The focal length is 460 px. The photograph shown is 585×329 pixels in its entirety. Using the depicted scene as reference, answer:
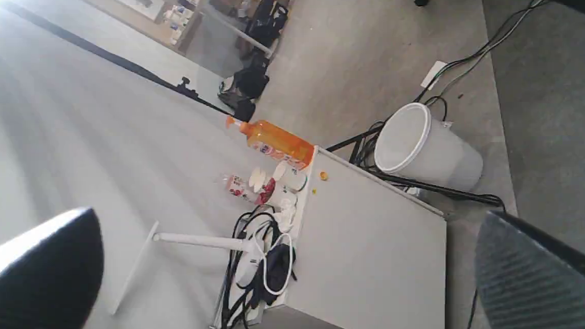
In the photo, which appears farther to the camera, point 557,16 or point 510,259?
point 557,16

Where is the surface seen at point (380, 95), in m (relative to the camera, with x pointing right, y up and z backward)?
(0.439, 0.343, -2.303)

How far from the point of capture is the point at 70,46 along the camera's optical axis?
1.321 meters

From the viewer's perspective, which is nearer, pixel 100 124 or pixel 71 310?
pixel 71 310

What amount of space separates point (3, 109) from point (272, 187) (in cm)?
74.3

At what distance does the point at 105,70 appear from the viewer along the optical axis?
135.8cm

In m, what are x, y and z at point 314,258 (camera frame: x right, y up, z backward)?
(0.058, -0.244, -1.240)

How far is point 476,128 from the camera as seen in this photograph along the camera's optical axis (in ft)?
5.347

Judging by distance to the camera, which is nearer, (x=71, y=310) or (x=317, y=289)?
(x=71, y=310)

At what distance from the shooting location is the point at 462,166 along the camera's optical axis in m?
1.463

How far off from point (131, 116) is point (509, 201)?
1.134 meters

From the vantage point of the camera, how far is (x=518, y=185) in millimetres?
1371

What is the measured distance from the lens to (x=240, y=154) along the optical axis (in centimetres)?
153.8

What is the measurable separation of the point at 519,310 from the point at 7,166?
134.6 cm

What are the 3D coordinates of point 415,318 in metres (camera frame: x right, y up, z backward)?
(0.341, -0.425, -1.339)

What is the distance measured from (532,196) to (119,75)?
1.231m

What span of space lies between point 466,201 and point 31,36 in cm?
139.9

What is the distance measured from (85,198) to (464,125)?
1276 mm

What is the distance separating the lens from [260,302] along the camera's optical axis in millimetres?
1264

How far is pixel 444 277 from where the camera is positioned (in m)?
1.440

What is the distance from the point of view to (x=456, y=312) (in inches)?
54.79
